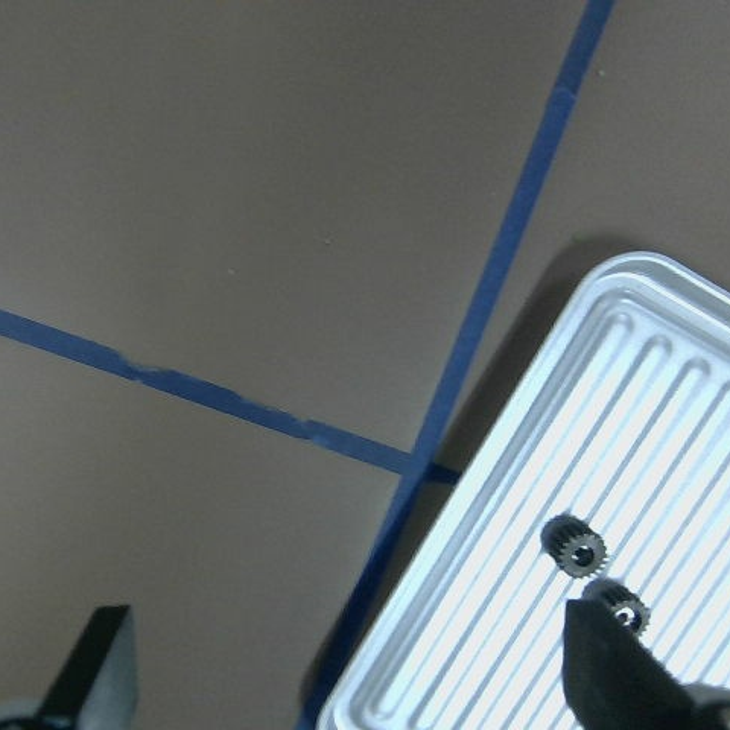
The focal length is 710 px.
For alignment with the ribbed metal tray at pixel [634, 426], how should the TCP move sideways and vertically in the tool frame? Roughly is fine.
Before approaching the ribbed metal tray, the arm must first move 133 mm to the right and 16 mm up.
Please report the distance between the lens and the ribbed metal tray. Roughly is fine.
The z-distance from the camera to the ribbed metal tray is 300 mm.
